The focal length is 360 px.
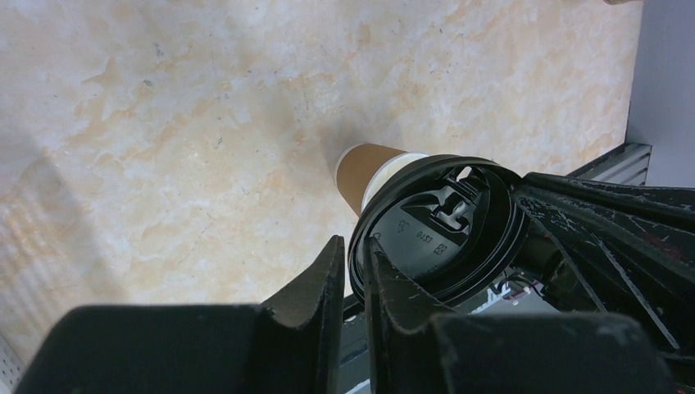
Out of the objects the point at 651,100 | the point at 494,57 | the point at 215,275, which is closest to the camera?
the point at 215,275

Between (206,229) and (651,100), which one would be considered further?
(651,100)

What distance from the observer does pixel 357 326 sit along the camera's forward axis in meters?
0.459

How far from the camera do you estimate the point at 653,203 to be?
118 millimetres

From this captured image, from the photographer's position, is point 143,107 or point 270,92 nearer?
point 143,107

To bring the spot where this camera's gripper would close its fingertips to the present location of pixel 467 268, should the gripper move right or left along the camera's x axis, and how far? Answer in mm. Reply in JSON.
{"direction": "right", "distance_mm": 59}

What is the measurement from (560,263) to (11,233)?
564mm

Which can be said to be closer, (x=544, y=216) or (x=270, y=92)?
(x=544, y=216)

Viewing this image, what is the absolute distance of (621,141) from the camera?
0.581 metres

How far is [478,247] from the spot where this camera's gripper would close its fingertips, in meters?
0.071

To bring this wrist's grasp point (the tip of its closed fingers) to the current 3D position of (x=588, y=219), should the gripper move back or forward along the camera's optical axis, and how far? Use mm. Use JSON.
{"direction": "back", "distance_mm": 19}

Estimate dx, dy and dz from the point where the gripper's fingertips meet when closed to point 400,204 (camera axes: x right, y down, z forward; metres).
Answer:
(0.021, -0.016, 0.008)

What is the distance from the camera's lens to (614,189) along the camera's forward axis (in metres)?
0.130

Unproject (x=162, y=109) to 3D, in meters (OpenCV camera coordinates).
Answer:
(-0.152, -0.070, 0.281)

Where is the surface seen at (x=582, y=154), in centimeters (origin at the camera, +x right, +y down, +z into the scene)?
(35.6, -6.6, 54.6)

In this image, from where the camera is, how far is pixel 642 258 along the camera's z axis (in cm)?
12.0

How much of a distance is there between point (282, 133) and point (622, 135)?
566mm

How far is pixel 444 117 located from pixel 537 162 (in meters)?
0.192

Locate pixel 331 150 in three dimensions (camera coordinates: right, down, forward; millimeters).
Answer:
(-22, -47, 357)

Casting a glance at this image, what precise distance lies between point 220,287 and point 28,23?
0.254m

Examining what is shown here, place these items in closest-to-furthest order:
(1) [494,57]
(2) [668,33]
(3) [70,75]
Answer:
(3) [70,75], (1) [494,57], (2) [668,33]

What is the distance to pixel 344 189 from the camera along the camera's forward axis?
0.337 metres

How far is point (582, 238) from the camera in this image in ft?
0.460

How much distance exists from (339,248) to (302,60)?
0.237m

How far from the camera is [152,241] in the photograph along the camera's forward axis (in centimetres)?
31.3

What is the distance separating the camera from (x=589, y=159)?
55.9 cm

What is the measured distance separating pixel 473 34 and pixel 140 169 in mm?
354
